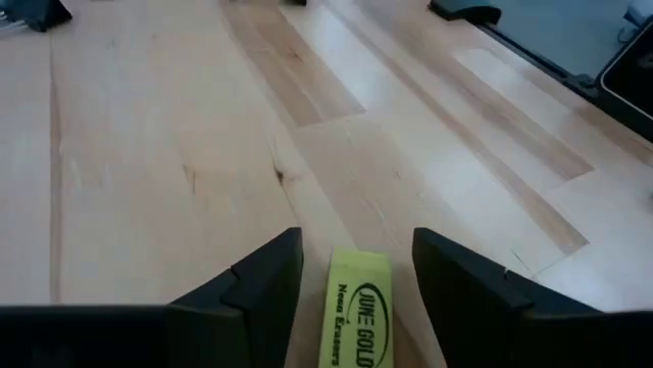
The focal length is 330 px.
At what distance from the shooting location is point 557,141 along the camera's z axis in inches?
6.97

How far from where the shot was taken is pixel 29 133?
15.0 cm

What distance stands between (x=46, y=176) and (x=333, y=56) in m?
0.162

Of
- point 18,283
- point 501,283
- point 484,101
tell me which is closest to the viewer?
point 501,283

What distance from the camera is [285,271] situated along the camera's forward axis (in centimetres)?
8.2

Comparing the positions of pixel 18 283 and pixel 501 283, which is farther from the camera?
pixel 18 283

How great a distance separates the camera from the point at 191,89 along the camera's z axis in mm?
177

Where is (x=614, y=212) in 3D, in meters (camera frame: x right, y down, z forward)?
(0.130, 0.011, 0.149)

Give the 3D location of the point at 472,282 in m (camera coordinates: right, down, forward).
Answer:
(0.031, 0.020, 0.070)

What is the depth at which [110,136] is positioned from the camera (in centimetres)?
15.2

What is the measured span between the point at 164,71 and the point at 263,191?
0.104 metres

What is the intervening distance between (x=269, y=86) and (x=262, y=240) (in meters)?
0.098

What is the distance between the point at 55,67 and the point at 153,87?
0.187 feet

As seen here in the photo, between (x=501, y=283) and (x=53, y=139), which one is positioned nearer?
(x=501, y=283)

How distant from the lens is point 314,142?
0.161 meters

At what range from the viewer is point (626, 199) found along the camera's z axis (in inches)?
6.08

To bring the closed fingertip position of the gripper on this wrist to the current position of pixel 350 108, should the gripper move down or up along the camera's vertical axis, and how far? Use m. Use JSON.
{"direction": "up", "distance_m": 0.062}

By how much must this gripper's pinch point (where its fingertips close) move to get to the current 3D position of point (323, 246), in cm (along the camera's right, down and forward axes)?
(-1.2, 0.4, 1.6)

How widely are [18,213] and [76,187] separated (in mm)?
20

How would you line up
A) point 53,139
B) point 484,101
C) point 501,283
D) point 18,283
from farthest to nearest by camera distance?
1. point 484,101
2. point 53,139
3. point 18,283
4. point 501,283

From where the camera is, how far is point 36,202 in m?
0.128

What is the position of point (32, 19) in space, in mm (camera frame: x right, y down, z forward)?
(-176, -99, 194)

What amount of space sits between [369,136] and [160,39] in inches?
5.80

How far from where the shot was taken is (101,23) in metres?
0.211

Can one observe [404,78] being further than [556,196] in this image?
Yes

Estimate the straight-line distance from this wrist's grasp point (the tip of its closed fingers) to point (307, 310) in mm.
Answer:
28

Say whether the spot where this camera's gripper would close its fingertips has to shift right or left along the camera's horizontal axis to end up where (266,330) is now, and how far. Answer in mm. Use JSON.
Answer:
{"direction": "left", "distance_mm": 23}
